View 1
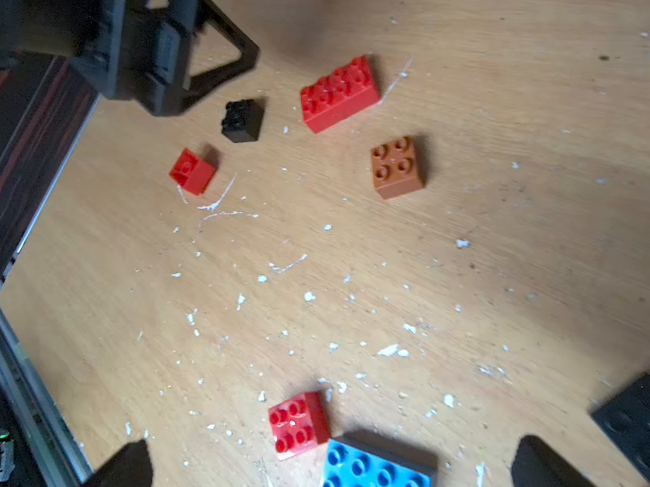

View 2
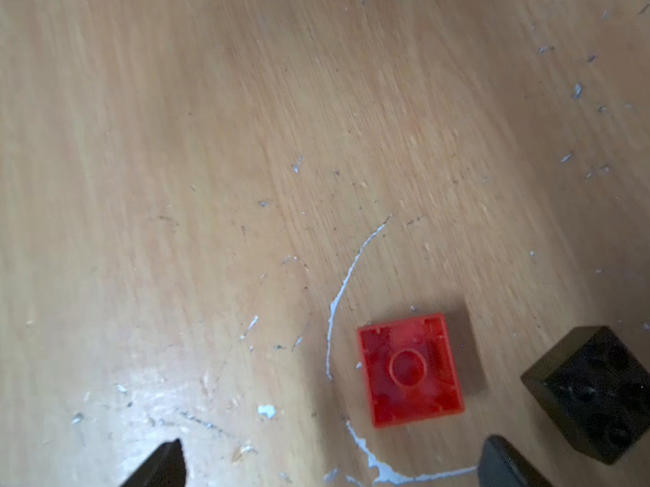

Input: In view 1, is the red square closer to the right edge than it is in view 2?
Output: no
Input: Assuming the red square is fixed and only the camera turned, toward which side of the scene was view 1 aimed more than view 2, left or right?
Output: right
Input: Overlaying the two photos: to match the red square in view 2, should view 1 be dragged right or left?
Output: right
